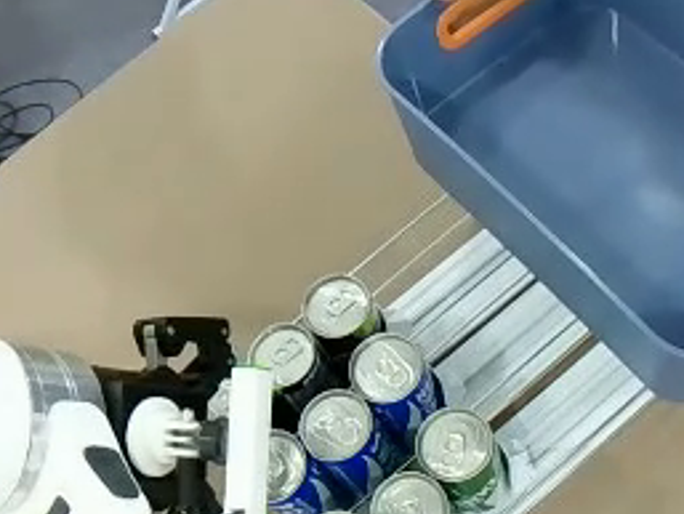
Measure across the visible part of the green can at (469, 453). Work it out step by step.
True span: about 4.7 cm
Endpoints: (437, 481), (492, 435)
Span in the image = sqrt((492 - 437)^2 + (481 - 435)^2) = 72 px
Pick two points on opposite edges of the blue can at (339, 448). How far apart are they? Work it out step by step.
True span: about 4.7 cm
Endpoints: (320, 463), (374, 421)
Span in the image = sqrt((374 - 320)^2 + (463 - 421)^2) = 68 px
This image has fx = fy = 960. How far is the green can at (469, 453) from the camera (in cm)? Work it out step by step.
Distance from the camera = focal length * true span / span in the image = 960 * 4.7 / 72 = 62.7 cm
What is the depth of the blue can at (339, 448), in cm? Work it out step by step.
Distance from the camera = focal length * true span / span in the image = 960 * 4.7 / 68 = 66.4 cm
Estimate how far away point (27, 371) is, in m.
0.428
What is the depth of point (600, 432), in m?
0.750
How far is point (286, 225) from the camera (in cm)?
88.2
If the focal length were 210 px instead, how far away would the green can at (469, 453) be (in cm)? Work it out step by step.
Distance from the camera = focal length * true span / span in the image = 210 * 4.7 / 72 = 13.7 cm
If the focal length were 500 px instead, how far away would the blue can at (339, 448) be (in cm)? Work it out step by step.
Distance from the camera = focal length * true span / span in the image = 500 * 4.7 / 68 = 34.6 cm
